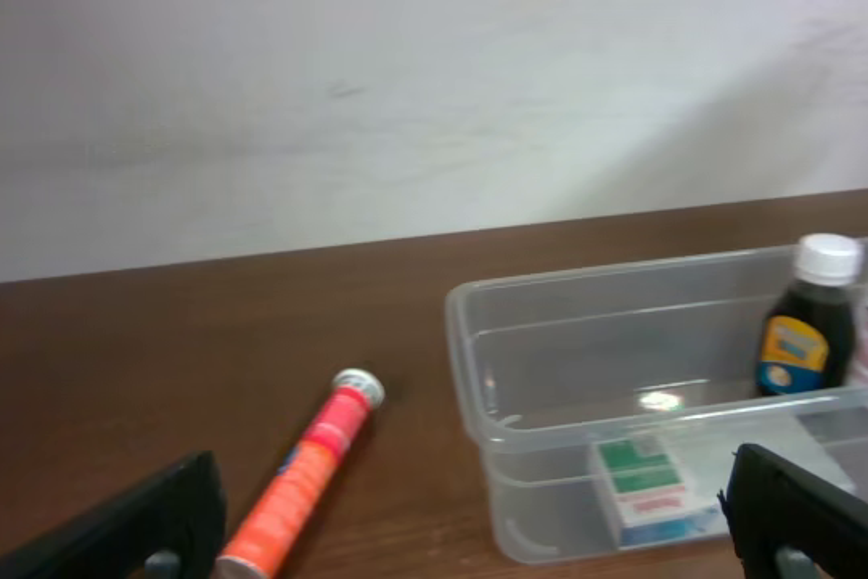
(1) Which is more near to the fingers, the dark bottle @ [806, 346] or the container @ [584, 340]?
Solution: container
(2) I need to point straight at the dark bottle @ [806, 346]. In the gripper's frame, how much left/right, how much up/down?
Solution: right 19.8 cm, then down 9.7 cm
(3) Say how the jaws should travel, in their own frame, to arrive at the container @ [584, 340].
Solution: right 6.7 cm, then down 10.6 cm, then forward 22.1 cm
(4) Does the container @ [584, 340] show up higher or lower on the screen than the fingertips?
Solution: higher
